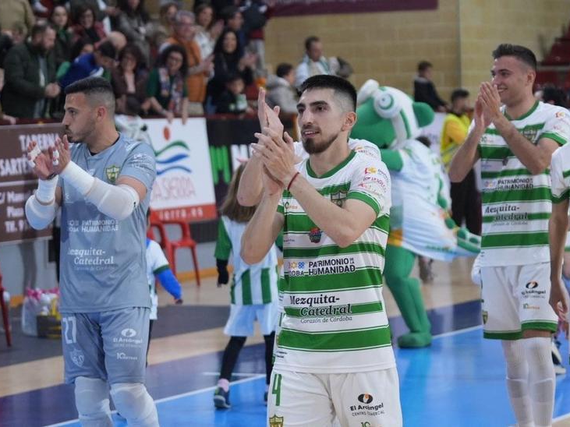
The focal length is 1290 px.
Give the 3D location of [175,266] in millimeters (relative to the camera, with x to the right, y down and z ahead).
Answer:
(-1303, 633, 15370)

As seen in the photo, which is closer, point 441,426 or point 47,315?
point 441,426

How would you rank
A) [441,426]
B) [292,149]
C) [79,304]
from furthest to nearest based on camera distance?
[441,426]
[79,304]
[292,149]

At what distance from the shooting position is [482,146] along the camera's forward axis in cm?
721

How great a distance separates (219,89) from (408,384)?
8695 millimetres

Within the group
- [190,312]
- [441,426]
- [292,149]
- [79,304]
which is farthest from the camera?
[190,312]

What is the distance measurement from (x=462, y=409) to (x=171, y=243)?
7.43m

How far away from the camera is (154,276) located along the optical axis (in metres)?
8.72

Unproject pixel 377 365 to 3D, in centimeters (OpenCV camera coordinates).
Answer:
(34, 56, 475)

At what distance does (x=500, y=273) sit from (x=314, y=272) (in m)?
2.46

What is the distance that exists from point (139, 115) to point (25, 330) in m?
3.99

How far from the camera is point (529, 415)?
6.89 metres

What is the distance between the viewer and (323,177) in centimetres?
487

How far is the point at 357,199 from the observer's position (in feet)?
15.4

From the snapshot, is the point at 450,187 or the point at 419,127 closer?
the point at 419,127

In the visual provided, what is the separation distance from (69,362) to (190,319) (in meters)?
6.58

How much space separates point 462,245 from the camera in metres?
12.1

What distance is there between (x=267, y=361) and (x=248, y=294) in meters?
0.49

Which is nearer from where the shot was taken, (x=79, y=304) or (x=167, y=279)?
(x=79, y=304)

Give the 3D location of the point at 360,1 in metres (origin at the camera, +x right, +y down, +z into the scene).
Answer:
(1.30, -3.64, 22.13)

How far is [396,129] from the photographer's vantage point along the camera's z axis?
10794mm

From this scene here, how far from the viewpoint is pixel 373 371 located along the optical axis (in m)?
4.74

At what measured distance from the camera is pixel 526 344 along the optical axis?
6.86 metres
